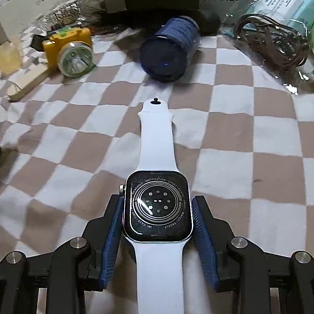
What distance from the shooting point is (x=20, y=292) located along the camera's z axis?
5.7 centimetres

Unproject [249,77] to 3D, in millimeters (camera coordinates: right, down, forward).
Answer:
(94, -79, 197)

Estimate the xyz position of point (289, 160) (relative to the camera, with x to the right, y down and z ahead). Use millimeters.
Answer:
(99, 4, 142)

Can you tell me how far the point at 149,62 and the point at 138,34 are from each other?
0.118 metres

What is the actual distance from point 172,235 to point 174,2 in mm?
232

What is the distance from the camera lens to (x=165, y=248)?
0.349ft

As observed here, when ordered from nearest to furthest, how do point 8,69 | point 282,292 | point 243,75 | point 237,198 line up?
point 282,292, point 237,198, point 243,75, point 8,69

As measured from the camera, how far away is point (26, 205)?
0.153 m

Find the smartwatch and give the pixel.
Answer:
[158, 214]

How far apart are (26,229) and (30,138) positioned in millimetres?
99

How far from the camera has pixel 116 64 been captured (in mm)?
246

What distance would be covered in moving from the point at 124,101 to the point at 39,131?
0.311ft

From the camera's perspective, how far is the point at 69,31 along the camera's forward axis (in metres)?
0.232

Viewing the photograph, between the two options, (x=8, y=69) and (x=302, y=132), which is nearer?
(x=302, y=132)

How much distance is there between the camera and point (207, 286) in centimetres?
10.9

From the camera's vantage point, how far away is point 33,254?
13.0 centimetres

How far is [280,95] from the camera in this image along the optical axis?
0.581ft

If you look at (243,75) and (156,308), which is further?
(243,75)
